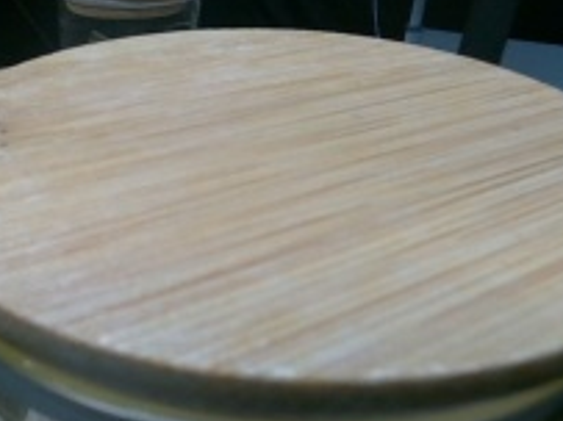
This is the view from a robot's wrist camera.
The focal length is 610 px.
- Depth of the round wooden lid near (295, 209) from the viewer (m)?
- It's about 0.058 m away.
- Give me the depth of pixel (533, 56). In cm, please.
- 191.5 cm from the camera.
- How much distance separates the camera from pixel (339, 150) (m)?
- 0.069 m.
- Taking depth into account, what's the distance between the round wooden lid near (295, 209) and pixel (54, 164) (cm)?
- The distance is about 2.5 cm.
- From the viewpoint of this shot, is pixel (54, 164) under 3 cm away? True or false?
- false
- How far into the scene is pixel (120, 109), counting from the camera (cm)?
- Pixel (120, 109) sits about 7.3 cm away.
